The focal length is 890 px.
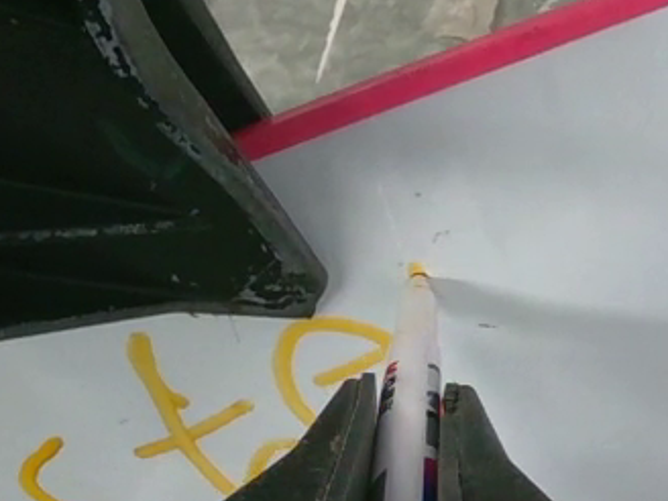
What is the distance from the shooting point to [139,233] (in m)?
0.15

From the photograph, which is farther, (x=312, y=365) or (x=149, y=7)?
(x=312, y=365)

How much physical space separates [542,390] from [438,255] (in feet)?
0.14

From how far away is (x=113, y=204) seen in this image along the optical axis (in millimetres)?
148

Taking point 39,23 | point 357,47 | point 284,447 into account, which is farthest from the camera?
point 357,47

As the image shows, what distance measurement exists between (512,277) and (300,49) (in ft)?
0.83

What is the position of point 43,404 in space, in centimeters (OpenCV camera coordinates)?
(-6.3, 3.4, 20.1)

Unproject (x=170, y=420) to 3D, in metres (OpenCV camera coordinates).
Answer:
(-0.036, 0.038, 0.203)

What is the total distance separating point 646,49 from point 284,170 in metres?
0.07

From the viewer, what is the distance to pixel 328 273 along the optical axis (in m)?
0.19

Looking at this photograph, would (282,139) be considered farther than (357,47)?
No

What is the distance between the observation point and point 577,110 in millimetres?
168

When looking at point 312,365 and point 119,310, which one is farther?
point 312,365

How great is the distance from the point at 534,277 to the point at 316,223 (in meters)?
0.05

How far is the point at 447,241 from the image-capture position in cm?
18.2

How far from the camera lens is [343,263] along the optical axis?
18.5 centimetres

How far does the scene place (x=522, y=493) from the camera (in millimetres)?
89

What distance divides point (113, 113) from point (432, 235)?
0.07 m

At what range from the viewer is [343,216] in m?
0.18

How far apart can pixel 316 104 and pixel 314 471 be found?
0.09 meters

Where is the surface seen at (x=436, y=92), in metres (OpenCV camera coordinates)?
(0.020, -0.030, 0.168)

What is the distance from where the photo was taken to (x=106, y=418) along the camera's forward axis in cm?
20.3

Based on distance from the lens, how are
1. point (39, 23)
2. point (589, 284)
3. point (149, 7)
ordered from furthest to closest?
1. point (589, 284)
2. point (149, 7)
3. point (39, 23)
